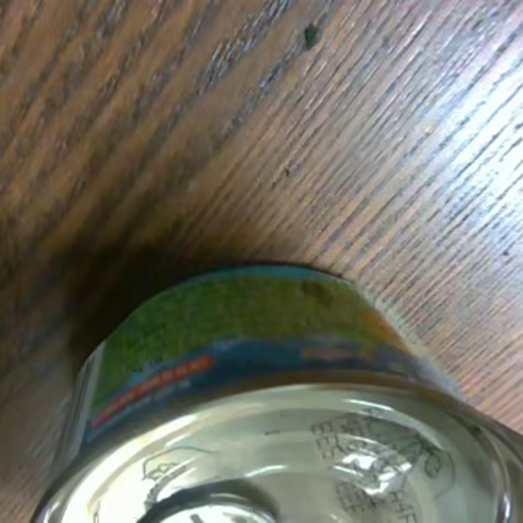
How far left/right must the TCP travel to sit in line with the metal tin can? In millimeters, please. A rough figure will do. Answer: 8 millimetres right, roughly.
